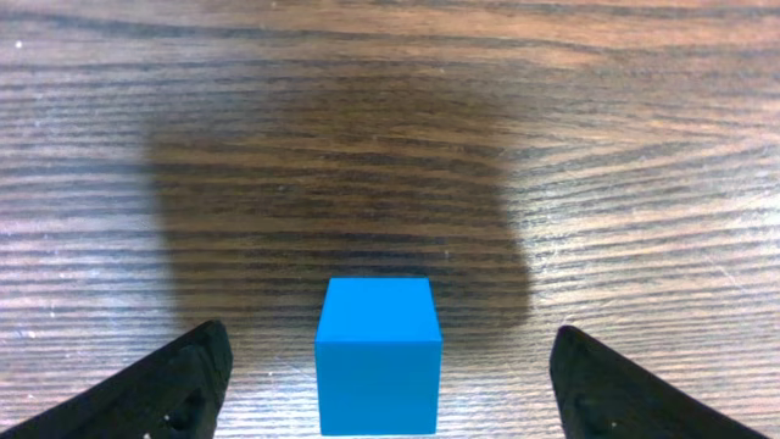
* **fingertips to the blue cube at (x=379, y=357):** 2.0 cm.
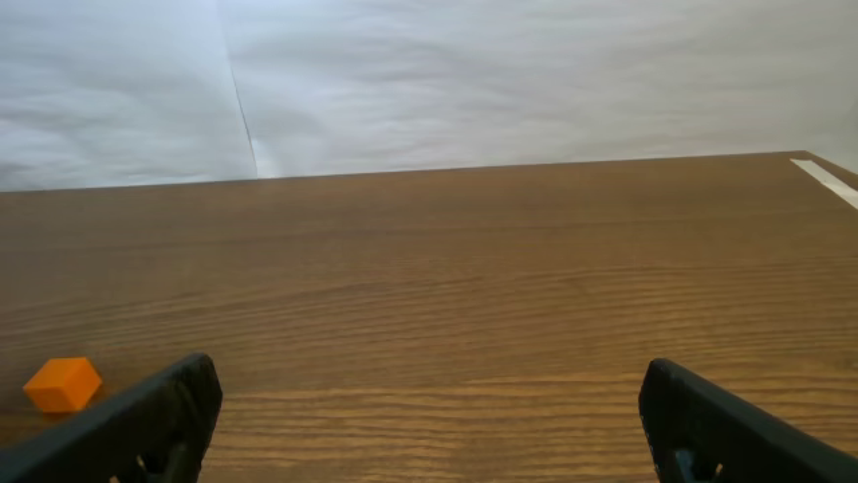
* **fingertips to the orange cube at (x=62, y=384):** 32.6 cm.
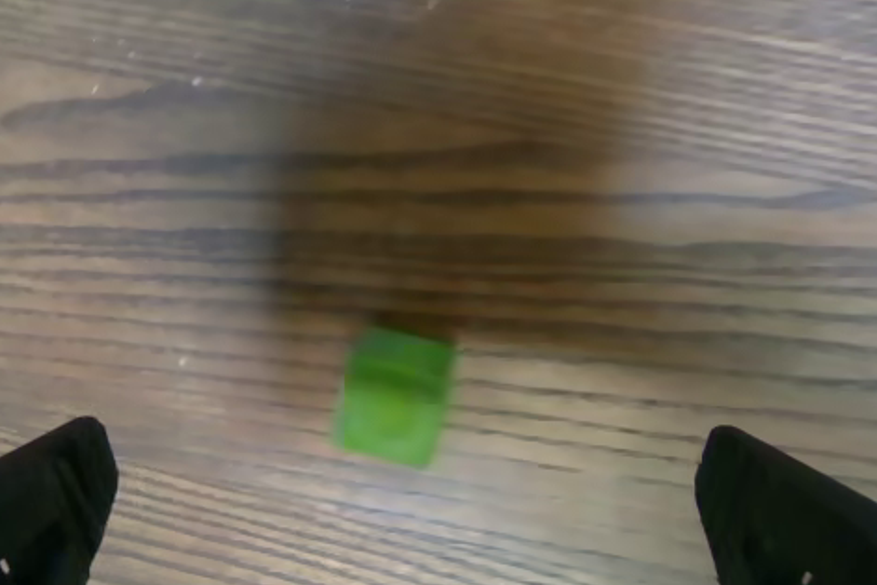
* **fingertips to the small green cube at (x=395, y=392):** 5.1 cm.
